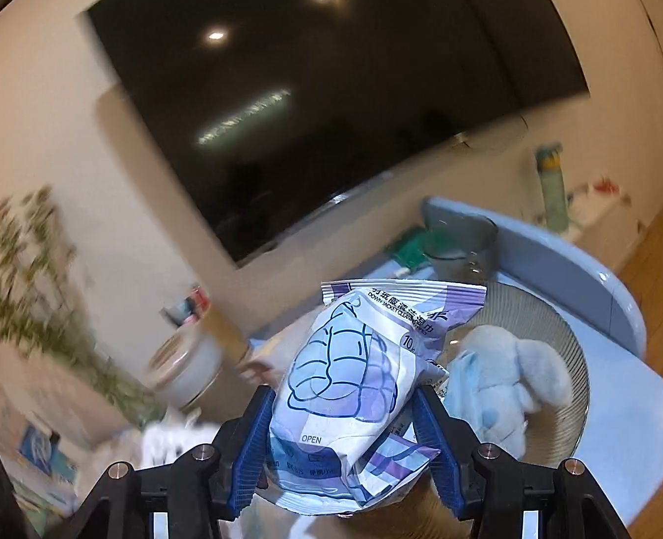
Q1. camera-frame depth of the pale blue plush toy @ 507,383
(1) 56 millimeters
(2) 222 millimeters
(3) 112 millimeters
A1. 2

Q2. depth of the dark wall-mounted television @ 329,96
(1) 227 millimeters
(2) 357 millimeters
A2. 2

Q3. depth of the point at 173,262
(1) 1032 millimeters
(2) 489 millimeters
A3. 2

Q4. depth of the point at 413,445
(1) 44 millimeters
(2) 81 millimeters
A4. 2

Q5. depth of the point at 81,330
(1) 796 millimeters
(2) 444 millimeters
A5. 2

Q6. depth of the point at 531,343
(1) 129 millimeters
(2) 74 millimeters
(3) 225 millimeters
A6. 3

